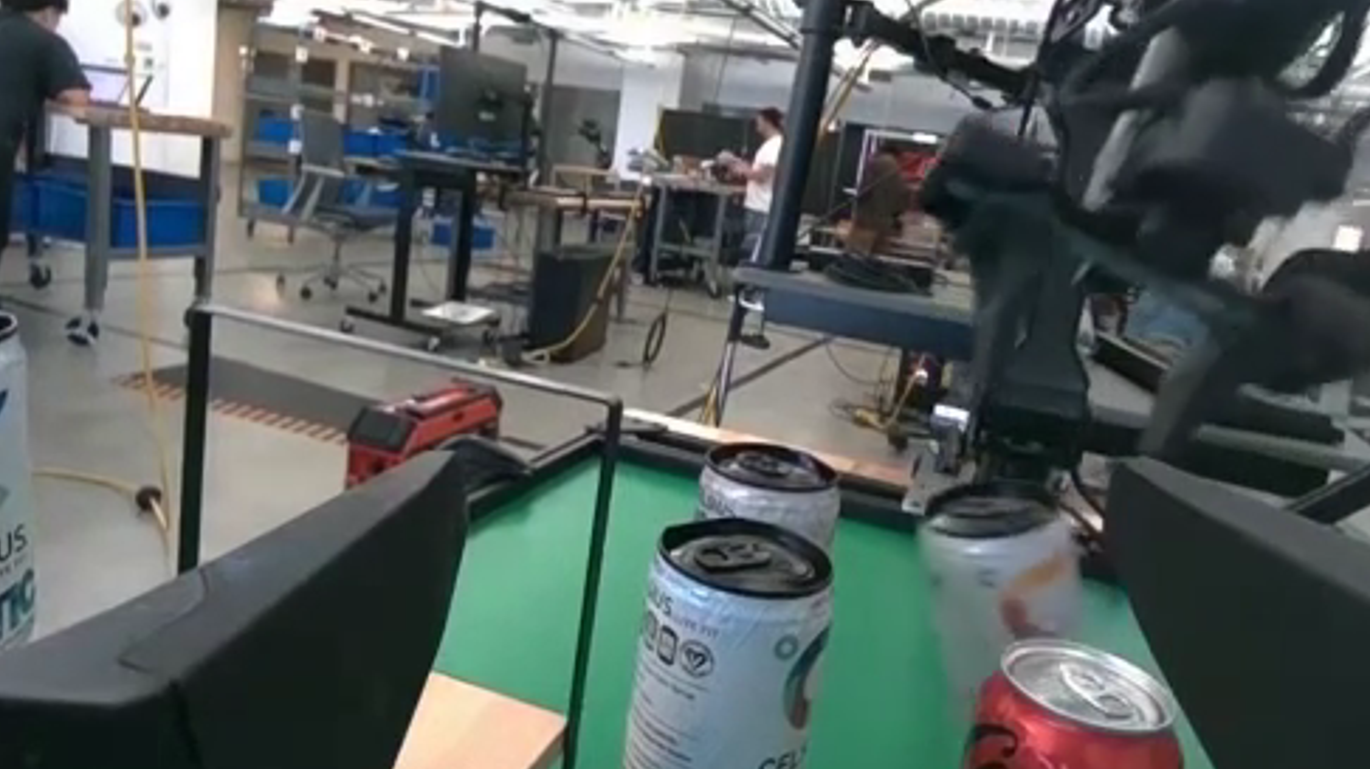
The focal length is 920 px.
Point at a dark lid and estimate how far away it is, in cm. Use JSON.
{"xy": [745, 556], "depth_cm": 27.7}
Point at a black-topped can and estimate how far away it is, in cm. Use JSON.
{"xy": [734, 635], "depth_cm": 25.4}
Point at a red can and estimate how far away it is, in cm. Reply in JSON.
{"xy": [1072, 759], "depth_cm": 27.6}
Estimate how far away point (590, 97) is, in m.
5.367
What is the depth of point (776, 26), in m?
5.084
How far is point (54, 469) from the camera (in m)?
2.630
